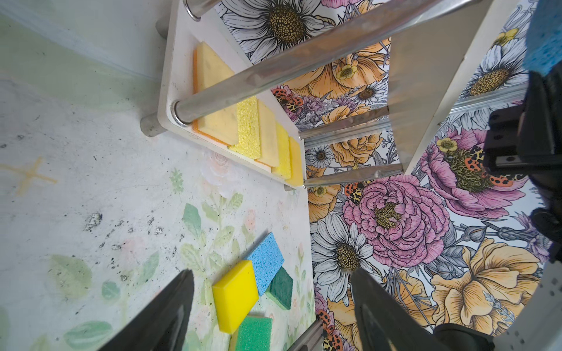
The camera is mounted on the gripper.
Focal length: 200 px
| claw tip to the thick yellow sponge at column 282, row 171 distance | 0.348m. |
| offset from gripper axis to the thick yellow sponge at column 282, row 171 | 0.016m to the right, then 0.113m down. |
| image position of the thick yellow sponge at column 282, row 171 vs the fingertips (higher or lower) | Higher. |
